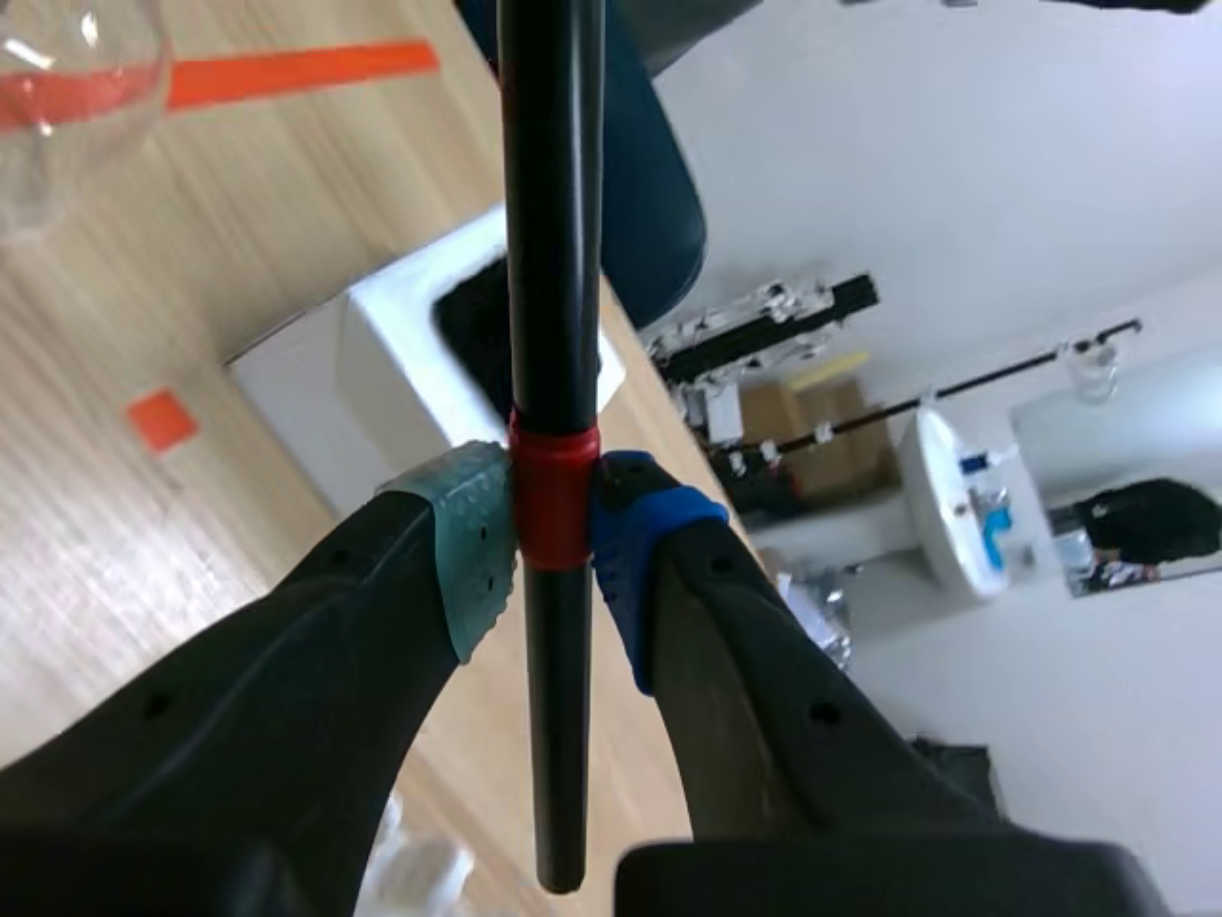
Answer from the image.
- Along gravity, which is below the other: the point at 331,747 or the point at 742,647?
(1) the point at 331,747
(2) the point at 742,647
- (1)
